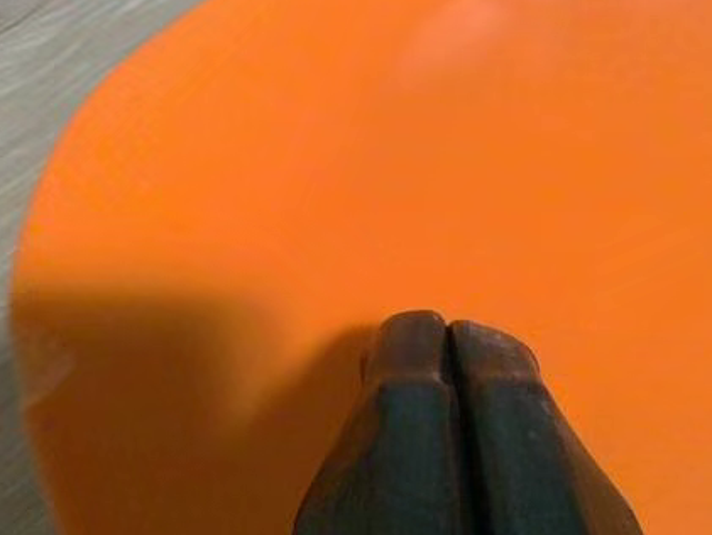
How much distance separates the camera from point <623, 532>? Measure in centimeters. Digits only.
6.2
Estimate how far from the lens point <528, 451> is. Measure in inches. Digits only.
2.5
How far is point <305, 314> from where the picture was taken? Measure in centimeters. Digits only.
11.5
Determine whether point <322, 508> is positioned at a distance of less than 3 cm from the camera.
Nope.
